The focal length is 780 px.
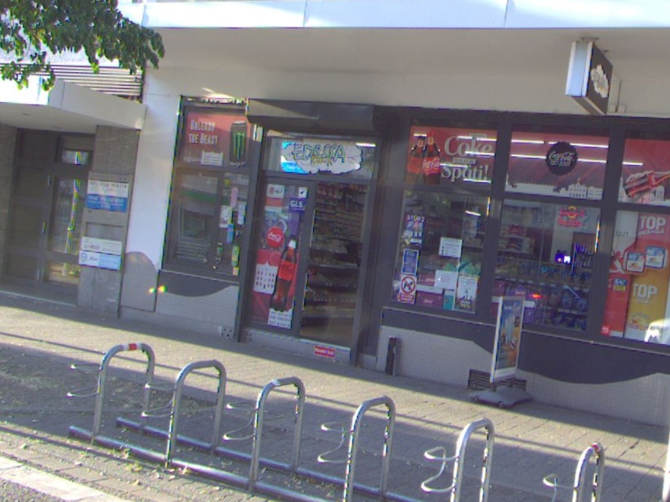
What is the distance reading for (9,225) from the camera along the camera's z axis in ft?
50.8

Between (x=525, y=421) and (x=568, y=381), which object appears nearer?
(x=525, y=421)

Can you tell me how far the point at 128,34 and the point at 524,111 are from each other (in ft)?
14.1

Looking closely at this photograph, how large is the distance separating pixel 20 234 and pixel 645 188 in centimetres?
1168

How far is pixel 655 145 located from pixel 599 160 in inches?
25.3

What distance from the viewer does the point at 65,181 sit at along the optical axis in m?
16.3

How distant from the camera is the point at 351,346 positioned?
10788 mm

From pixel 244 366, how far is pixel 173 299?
9.44ft

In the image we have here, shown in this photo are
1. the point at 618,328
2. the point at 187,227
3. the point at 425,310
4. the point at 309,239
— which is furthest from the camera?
the point at 187,227

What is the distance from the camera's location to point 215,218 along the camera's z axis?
1165 cm

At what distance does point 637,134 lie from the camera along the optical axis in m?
8.17

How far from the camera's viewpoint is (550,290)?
10176mm

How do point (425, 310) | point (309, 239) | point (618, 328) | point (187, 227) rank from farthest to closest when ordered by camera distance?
1. point (187, 227)
2. point (309, 239)
3. point (425, 310)
4. point (618, 328)

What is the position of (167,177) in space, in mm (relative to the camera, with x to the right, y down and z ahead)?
(-2381, -1034, 12196)

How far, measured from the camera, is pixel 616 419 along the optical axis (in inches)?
320

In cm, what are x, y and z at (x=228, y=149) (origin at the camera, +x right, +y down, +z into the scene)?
(-143, -137, 1158)

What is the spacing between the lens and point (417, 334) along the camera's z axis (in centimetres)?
963

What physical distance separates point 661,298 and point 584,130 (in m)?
2.06

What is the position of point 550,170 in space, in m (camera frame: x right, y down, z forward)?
(2.49, -0.91, 8.74)

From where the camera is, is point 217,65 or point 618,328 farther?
point 217,65

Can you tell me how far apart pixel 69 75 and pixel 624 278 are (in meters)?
9.32

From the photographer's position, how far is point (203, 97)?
11.9 m

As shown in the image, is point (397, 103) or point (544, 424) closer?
point (544, 424)
